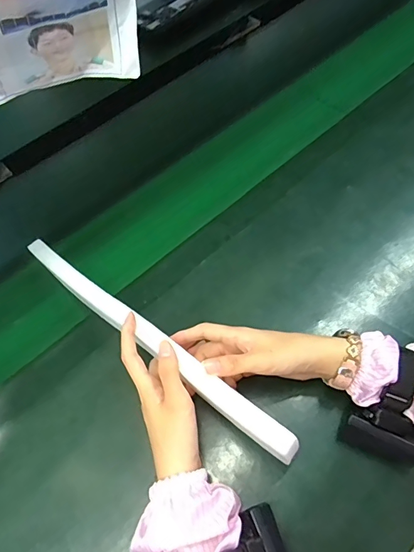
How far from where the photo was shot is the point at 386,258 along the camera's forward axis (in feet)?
1.63

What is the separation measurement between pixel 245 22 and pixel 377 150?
1.357ft

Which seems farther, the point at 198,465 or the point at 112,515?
the point at 112,515

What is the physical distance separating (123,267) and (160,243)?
0.06 meters

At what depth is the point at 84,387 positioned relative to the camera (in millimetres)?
439

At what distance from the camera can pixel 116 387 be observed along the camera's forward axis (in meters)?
0.44

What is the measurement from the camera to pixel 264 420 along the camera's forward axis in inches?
12.81

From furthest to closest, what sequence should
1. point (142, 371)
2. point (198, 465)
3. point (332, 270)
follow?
point (332, 270) → point (142, 371) → point (198, 465)

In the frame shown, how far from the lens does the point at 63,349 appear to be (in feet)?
1.50

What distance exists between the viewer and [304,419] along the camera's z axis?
0.41 metres

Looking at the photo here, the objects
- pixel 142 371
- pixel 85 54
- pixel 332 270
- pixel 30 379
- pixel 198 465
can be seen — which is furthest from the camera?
pixel 332 270

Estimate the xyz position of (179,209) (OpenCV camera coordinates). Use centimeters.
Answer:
(-3.9, -9.5, 56.6)

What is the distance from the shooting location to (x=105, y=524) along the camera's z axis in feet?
1.24

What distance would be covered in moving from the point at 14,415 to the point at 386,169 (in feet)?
1.86

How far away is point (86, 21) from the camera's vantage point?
27.4 cm

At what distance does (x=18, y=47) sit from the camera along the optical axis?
26.5 cm

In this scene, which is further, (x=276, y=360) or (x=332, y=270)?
(x=332, y=270)

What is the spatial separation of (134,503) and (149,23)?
2.634ft

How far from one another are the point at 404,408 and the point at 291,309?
157mm

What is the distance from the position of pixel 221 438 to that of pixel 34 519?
0.19 m

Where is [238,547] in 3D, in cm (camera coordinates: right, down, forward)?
(2.5, 21.9, 31.9)

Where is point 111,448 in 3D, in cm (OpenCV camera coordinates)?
(-9.9, 17.9, 41.2)

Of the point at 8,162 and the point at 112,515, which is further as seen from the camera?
the point at 8,162
